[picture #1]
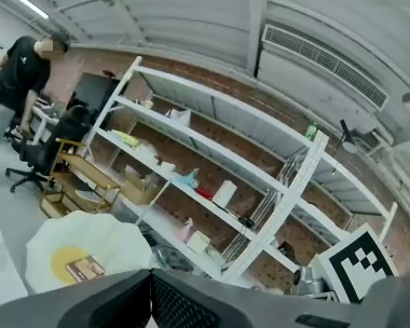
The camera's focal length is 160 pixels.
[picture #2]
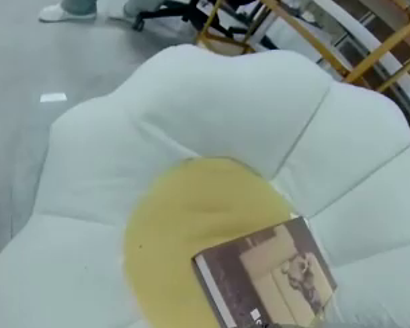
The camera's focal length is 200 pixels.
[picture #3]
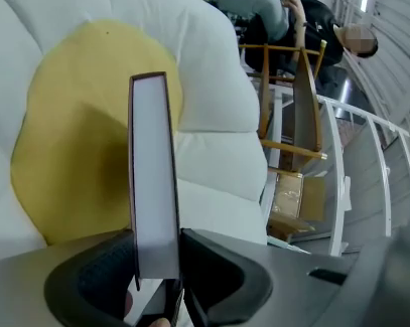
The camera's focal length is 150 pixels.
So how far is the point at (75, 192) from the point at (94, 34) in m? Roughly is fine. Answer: 0.2 m.
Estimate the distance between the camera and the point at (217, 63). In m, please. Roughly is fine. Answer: 0.3 m.
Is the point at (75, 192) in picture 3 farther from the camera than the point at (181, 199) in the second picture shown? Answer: Nope.
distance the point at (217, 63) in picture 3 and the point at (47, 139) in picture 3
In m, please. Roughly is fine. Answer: 0.3 m.
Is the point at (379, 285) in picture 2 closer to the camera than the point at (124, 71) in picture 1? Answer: Yep.
